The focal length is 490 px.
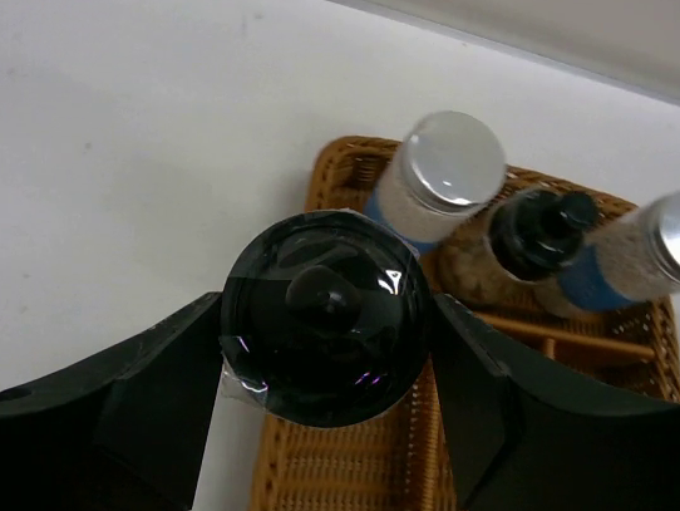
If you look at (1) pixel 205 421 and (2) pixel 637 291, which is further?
(2) pixel 637 291

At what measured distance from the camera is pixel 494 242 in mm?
318

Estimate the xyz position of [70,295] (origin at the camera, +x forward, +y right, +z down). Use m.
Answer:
(0.349, -0.193, 0.029)

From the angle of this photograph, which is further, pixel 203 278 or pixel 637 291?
pixel 203 278

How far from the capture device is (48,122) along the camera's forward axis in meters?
0.389

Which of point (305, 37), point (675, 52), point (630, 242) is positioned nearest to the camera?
point (630, 242)

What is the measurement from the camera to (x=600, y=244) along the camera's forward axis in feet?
1.077

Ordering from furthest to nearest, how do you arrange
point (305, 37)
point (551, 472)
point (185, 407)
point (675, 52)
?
1. point (675, 52)
2. point (305, 37)
3. point (185, 407)
4. point (551, 472)

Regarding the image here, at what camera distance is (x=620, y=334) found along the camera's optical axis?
1.318ft

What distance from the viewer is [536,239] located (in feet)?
0.983

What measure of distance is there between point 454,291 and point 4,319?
0.326 metres

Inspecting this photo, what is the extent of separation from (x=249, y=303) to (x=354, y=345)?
31 millimetres

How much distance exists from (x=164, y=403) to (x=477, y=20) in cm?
54.1

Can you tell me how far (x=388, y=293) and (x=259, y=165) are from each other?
0.993 feet

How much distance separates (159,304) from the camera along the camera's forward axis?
0.360 m

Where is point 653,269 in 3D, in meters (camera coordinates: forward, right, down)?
(0.288, 0.187, 0.008)

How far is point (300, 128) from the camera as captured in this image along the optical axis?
0.434 metres

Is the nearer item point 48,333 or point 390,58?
point 48,333

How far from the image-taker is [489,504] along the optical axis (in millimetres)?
89

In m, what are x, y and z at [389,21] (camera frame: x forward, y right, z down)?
(0.499, 0.051, -0.241)

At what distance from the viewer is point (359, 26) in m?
0.488

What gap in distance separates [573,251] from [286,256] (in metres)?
0.232

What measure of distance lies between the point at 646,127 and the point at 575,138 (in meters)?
0.098
